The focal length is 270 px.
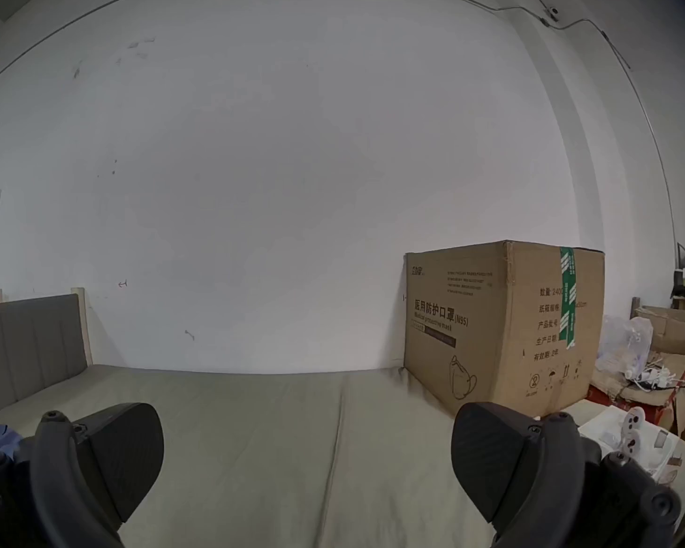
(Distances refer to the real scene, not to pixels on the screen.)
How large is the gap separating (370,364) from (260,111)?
123.0 cm

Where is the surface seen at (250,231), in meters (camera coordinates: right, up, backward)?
(-0.366, 0.176, -1.019)

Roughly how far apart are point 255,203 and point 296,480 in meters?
0.963

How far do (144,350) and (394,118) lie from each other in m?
1.575

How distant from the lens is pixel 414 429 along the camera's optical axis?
0.631 metres

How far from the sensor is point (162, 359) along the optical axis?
93.9 cm

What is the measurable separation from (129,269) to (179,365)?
1.595 ft

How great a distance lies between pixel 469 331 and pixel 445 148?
0.923 metres

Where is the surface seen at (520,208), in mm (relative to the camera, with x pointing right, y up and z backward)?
(996, 364, -1258)

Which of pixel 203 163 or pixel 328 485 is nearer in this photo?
pixel 328 485

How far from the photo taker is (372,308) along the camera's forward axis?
44.03 inches

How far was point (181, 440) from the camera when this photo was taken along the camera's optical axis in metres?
0.491

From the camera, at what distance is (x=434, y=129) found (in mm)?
1162

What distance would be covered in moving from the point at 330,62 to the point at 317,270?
1056mm

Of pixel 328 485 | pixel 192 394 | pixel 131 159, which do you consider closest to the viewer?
pixel 328 485

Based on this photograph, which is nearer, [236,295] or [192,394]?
[192,394]

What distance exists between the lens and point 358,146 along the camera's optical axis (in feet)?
3.611

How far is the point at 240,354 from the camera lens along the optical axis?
1007 millimetres

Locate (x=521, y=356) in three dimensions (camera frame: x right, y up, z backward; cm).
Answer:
(45.8, -19.8, -56.0)

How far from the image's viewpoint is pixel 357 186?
1.102 meters

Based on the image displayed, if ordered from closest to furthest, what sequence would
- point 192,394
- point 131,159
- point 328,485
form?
point 328,485 < point 192,394 < point 131,159

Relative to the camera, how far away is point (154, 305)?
936mm

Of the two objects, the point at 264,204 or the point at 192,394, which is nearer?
the point at 192,394
